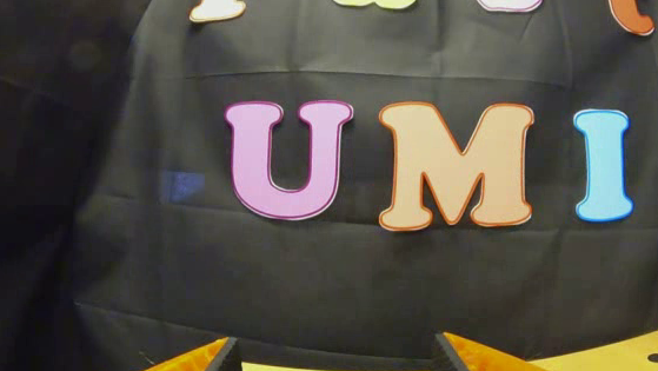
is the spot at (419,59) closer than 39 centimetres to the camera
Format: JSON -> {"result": false}
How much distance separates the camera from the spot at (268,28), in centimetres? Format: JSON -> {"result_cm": 84.5}
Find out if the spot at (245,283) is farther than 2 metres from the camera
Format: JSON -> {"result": false}
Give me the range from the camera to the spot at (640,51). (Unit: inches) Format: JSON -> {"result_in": 25.5}
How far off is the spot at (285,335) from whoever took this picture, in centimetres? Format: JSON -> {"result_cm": 78.0}
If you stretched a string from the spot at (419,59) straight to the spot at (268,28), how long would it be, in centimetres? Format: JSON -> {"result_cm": 38.3}
